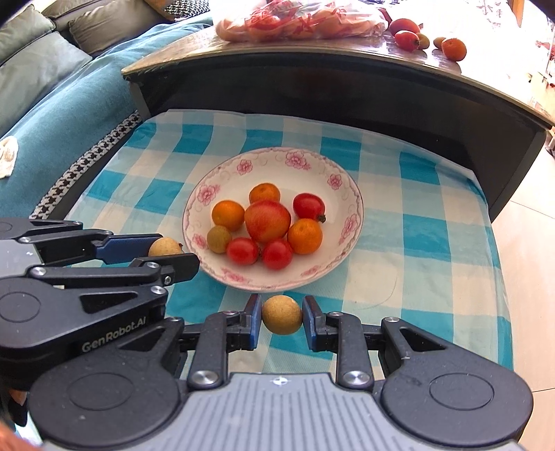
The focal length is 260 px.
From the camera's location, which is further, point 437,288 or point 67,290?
point 437,288

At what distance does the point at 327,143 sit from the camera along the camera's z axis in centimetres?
33.8

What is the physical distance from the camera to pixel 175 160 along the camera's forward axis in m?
0.354

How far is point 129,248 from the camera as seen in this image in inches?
5.94

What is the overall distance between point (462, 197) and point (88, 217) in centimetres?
52.1

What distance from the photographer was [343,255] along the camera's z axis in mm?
215

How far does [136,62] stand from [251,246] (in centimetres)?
38.5

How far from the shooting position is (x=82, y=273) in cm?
8.2

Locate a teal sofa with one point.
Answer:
[62,104]

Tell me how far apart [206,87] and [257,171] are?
16.0 cm

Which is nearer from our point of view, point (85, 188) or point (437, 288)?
point (437, 288)

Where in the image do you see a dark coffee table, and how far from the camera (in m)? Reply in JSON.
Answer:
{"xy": [312, 69], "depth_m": 0.262}

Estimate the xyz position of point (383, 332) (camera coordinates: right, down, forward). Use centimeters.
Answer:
(3.8, 3.4, 8.6)

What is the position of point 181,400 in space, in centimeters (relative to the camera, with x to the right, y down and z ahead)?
(-2.3, 3.7, 4.8)

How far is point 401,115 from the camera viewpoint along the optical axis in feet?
0.911

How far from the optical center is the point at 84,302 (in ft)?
0.230

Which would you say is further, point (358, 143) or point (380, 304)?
point (358, 143)

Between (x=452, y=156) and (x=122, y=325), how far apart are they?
40.6 centimetres

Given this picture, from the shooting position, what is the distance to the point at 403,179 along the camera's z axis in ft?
0.981
